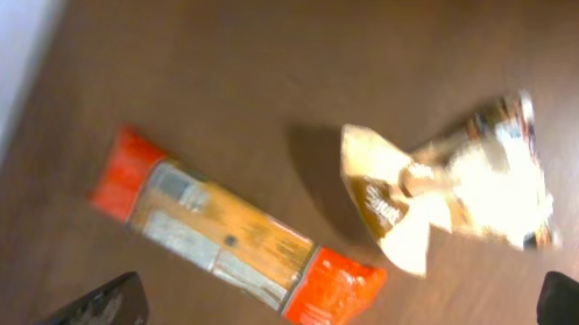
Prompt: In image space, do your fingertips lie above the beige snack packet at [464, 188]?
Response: No.

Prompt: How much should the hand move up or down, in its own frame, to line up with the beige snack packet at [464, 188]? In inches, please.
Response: Shift 4 in down.

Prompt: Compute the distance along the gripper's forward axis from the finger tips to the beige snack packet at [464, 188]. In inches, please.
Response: About 9 in along the axis.

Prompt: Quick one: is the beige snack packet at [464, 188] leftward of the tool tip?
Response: No.

